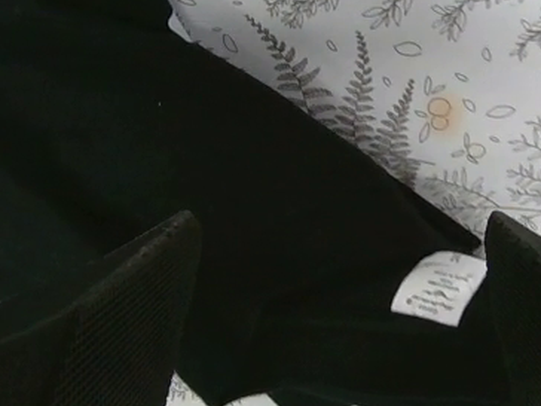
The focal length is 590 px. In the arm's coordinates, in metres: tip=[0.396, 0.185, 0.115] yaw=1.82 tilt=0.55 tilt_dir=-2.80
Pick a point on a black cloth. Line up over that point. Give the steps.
Black cloth: at (45, 122)
Going straight down, the gripper lands at: (355, 120)
Offset right in the picture: about -0.117 m
Offset up in the picture: about 0.004 m
Picture right, in the arm's axes = (cos(yaw), sin(yaw)) = (cos(1.82), sin(1.82)) = (-0.247, 0.969)
Picture up, in the arm's axes = (-sin(yaw), cos(yaw)) = (-0.969, -0.247)
Move = offset right * picture right + offset up * picture up = -0.117 * (-0.247, 0.969) + 0.004 * (-0.969, -0.247) = (0.025, -0.114) m
Goal = tip + move = (0.396, 0.185) + (0.025, -0.114) = (0.421, 0.071) m
Distance to move = sqrt(0.025^2 + (-0.114)^2) = 0.117 m
Lined up already (within 0.02 m)? 0.117 >= 0.02, so no
